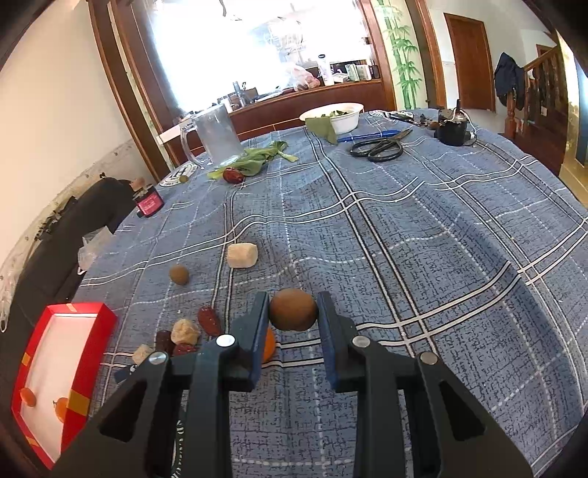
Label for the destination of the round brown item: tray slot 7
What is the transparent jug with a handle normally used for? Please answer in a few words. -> Holding and pouring liquids
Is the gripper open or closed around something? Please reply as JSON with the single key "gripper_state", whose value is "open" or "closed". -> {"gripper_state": "closed"}
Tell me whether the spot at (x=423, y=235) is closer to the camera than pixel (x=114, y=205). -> Yes.
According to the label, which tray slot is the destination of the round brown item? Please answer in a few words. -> Tray slot 7
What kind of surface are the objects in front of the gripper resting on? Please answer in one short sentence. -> The objects are resting on a table covered with a blue cloth patterned with pale lines.
